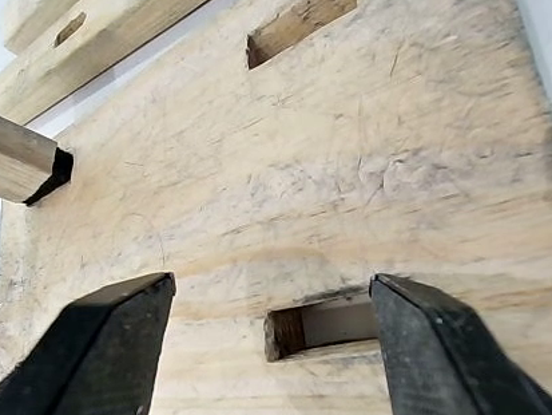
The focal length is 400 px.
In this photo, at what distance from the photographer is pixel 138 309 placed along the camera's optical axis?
7.8cm

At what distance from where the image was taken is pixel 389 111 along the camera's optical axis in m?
0.114

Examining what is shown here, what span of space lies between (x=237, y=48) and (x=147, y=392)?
122 mm

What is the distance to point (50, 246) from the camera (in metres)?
0.193

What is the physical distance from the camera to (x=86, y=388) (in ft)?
0.190

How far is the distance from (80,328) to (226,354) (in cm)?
6.0

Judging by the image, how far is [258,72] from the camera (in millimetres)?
146

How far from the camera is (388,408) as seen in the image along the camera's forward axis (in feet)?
0.291

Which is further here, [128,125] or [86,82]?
[86,82]

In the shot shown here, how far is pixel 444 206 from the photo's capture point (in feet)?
0.321

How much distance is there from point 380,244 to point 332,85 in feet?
0.170

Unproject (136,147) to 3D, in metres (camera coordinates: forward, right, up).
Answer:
(0.174, -0.058, 0.024)

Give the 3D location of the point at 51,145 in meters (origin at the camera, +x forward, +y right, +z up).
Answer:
(0.208, -0.110, 0.030)

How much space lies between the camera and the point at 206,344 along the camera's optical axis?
12.2 cm

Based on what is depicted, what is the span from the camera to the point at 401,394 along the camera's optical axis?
0.240 ft

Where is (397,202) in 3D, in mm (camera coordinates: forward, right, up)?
(104, 31, 1)

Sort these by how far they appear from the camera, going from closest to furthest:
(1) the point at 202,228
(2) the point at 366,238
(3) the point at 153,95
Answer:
(2) the point at 366,238, (1) the point at 202,228, (3) the point at 153,95

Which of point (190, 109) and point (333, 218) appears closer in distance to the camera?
point (333, 218)

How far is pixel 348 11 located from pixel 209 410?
0.442ft

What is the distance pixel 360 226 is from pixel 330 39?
0.201ft

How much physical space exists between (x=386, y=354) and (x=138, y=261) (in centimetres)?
10.3

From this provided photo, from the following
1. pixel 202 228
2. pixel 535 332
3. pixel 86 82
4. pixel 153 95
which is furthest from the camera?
pixel 86 82

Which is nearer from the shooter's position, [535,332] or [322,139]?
[535,332]
